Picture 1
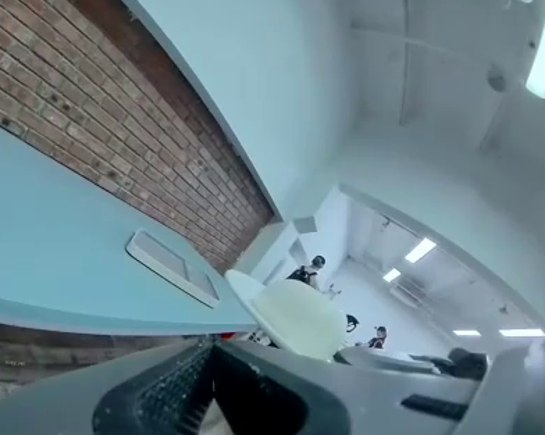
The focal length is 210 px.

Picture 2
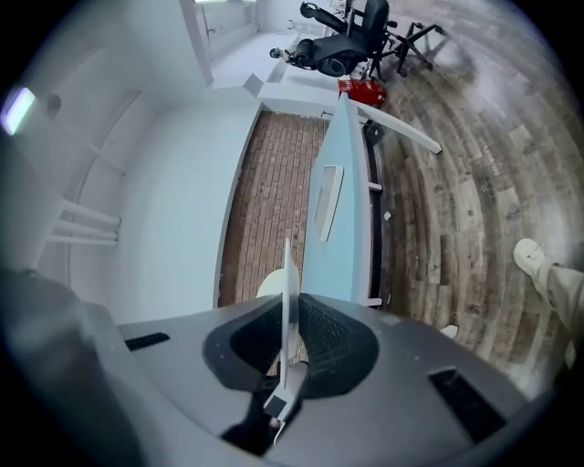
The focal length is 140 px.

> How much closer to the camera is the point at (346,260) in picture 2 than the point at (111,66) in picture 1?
8.1 inches
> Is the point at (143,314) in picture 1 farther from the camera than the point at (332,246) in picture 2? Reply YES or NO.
NO
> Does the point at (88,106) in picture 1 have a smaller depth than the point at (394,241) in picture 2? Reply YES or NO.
YES
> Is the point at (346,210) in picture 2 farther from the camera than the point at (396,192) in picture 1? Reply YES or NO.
NO
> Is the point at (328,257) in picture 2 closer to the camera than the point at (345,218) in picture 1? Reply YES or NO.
YES
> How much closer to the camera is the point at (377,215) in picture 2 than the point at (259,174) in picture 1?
9.7 inches
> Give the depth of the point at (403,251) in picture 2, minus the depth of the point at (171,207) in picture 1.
-9.5 inches
